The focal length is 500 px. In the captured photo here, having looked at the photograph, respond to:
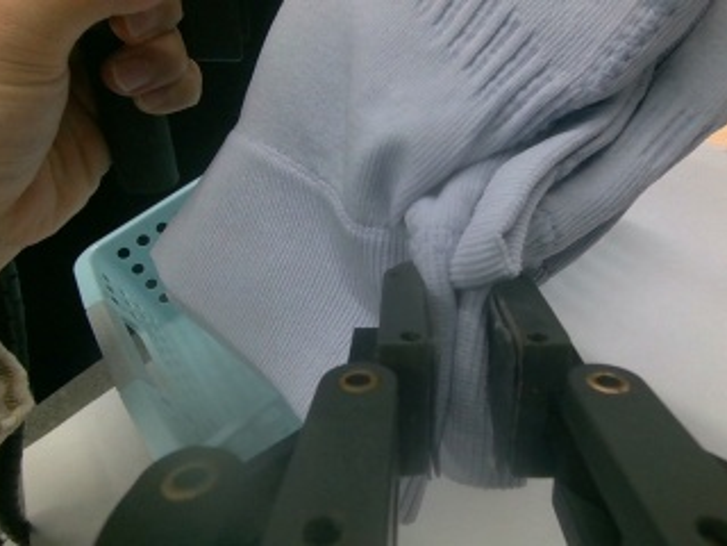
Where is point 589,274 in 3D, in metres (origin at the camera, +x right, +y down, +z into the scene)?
(0.141, 0.001, 0.297)

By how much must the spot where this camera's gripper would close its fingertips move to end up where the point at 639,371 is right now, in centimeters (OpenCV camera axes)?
(12.4, 4.5, 13.3)

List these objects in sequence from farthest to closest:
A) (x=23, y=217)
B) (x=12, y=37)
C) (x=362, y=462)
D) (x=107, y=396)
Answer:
(x=107, y=396) > (x=23, y=217) > (x=12, y=37) > (x=362, y=462)

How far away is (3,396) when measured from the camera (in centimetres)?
19.7

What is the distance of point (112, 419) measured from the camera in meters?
0.36

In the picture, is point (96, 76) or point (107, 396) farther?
point (107, 396)

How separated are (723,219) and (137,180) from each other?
0.33m

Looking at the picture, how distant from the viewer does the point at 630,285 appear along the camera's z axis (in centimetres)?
28.1

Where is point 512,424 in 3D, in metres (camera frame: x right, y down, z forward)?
(0.023, 0.024, 0.076)

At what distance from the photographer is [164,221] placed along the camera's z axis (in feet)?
1.18

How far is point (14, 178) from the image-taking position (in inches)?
6.62

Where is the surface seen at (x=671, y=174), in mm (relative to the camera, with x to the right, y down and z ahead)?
(217, -70, 329)

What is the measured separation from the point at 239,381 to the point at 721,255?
305 mm

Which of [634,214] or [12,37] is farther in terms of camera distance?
[634,214]

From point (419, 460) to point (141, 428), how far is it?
18.7 centimetres

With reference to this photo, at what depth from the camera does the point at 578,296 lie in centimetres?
28.8

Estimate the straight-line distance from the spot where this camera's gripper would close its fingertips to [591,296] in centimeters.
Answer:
21.0

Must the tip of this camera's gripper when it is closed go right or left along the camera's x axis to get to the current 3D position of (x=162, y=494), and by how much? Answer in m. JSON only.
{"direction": "left", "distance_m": 0.041}

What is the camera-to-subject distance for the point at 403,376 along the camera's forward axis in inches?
2.96

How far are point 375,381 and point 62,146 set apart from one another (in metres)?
0.17

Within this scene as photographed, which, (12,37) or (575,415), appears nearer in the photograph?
(575,415)

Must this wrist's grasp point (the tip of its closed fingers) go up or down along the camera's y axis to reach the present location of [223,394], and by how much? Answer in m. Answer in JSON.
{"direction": "down", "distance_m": 0.070}

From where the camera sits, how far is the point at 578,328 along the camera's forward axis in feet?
0.90

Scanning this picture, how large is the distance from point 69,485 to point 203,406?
10.6 cm

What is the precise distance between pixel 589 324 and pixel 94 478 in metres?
0.32

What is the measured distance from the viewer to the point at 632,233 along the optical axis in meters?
0.31

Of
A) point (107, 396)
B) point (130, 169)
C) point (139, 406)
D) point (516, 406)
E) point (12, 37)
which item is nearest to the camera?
point (516, 406)
